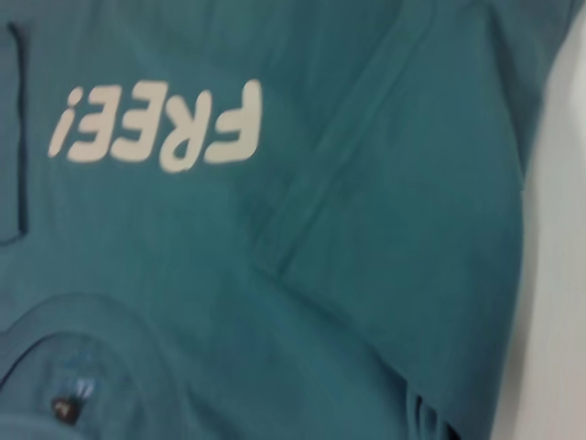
[INFO] the spot at pixel (x=500, y=66) depth (from camera): 250 mm
[INFO] measured depth of the spot at pixel (x=439, y=226): 246 mm
[INFO] the spot at pixel (x=551, y=225) / the spot at pixel (x=209, y=368) distance: 176 mm
[INFO] farther of the spot at pixel (x=70, y=52) and the spot at pixel (x=209, y=368): the spot at pixel (x=70, y=52)
[INFO] lens-to-spot at pixel (x=51, y=118) distance: 409 mm
[INFO] depth at the spot at pixel (x=551, y=225): 228 mm
[INFO] the spot at pixel (x=54, y=406) distance from viewpoint: 328 mm
